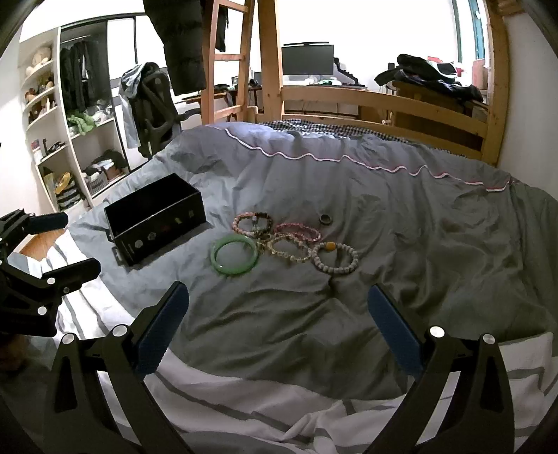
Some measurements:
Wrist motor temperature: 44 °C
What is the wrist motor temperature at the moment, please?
The wrist motor temperature is 44 °C.
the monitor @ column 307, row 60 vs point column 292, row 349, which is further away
The monitor @ column 307, row 60.
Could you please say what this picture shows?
It shows a bedroom where several bracelets and a black box lie on a grey bed cover, with robot gripper parts in the foreground.
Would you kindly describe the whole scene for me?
A bed with a dark grey cover fills most of the view, with a black box and a group of bracelets lying on it. Behind it are a wooden bed frame with a ladder, a monitor and an office chair, with shelves and hanging clothes to the left. Black gripper parts are visible at the left and bottom edges.
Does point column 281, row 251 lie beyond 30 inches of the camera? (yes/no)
No.
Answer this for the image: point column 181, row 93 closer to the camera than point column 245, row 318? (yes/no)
No.
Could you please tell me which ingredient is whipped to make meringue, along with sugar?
Egg whites.
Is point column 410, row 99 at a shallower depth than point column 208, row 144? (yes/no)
No.
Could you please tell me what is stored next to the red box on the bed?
The box on the bed is actually black, and several bracelets lie near it.
